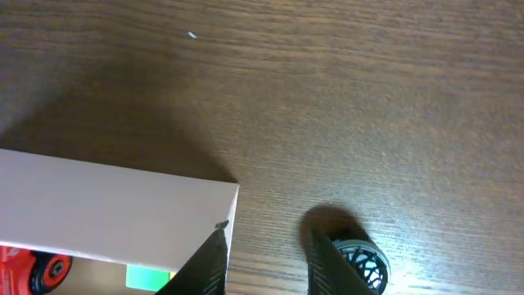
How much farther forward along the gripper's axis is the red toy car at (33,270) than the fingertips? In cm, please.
5.0 cm
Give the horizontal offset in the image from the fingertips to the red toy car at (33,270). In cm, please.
14.8 cm to the left
